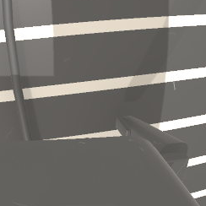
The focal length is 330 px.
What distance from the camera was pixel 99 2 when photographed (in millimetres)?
146

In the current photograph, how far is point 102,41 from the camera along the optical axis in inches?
6.03

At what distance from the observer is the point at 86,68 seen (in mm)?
156

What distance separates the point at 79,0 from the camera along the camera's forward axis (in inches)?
5.61

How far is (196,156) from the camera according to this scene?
0.201 meters
